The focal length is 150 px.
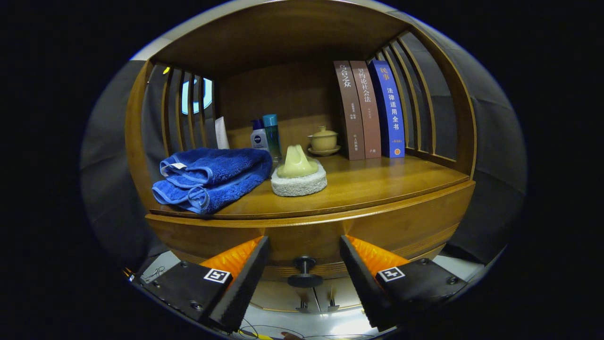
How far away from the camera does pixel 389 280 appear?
52 millimetres

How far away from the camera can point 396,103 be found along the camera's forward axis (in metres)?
0.251

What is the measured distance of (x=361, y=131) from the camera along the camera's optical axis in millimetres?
293

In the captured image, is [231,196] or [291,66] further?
[291,66]

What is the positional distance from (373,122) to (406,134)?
99 millimetres

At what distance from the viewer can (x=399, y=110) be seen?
0.838ft

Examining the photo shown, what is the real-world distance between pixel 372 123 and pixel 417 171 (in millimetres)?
151

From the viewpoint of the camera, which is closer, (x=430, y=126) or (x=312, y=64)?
(x=430, y=126)

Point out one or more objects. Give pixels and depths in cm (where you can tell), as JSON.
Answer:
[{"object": "wooden countertop", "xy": [377, 184], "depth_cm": 17.9}, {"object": "small dark round drawer knob", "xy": [304, 271]}, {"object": "brown wooden cabinet", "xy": [302, 118], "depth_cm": 44.1}]

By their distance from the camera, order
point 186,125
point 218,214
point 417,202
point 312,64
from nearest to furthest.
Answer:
point 417,202 < point 218,214 < point 186,125 < point 312,64

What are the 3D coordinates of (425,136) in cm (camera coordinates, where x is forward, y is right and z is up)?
(23.8, 25.0, 9.6)

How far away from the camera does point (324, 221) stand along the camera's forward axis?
0.421ft

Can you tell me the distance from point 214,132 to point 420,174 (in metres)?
0.518

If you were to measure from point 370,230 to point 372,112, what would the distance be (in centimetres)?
27.1

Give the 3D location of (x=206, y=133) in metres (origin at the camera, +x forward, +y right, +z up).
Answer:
(0.372, -0.289, 0.143)

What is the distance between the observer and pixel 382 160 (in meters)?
0.280

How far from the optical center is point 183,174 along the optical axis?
0.603ft

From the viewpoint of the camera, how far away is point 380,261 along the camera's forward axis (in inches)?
3.19
